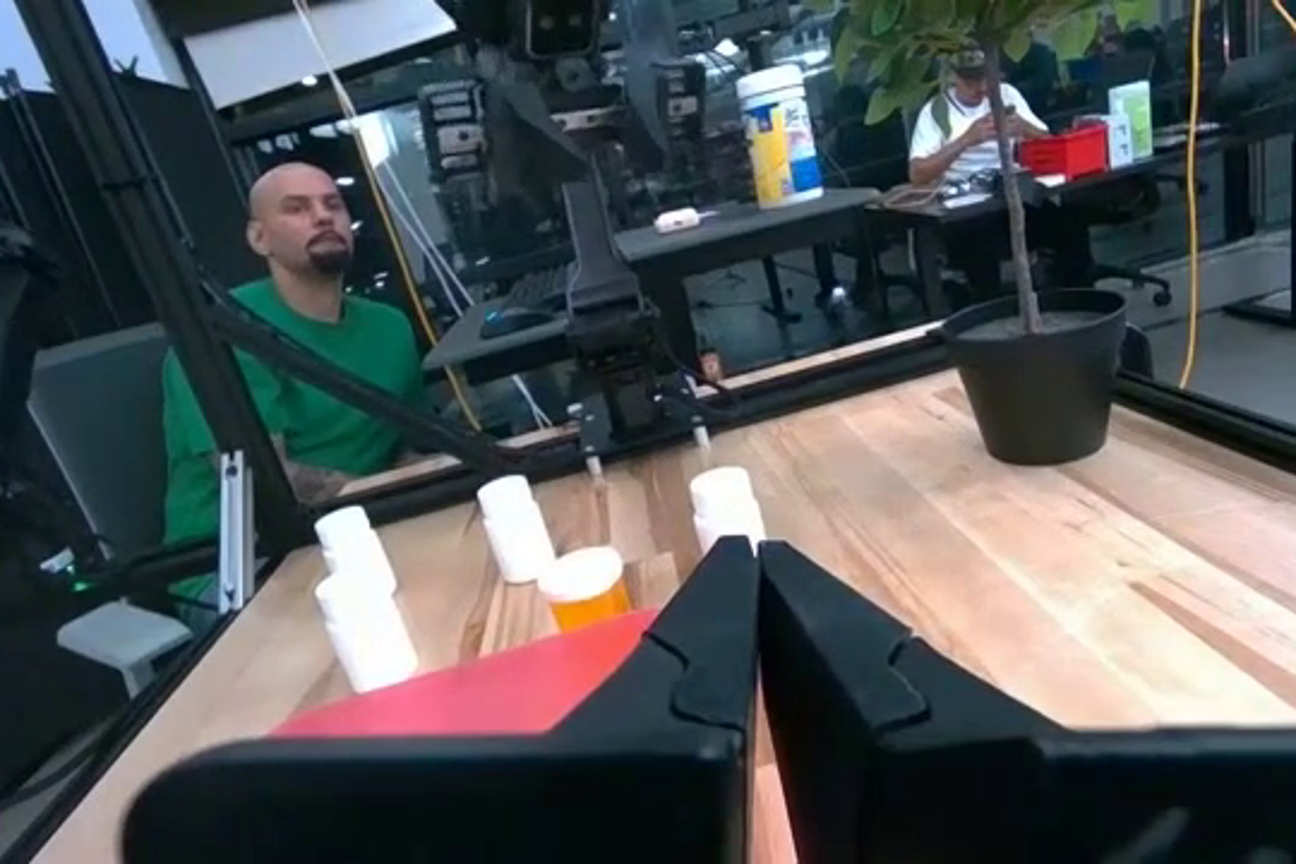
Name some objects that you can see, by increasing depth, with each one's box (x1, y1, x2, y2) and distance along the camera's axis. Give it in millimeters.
potted plant: [833, 0, 1126, 466]; 512 mm
black computer mouse: [480, 307, 557, 338]; 1490 mm
office chair: [29, 324, 168, 557]; 1493 mm
red bin: [1018, 125, 1109, 180]; 2696 mm

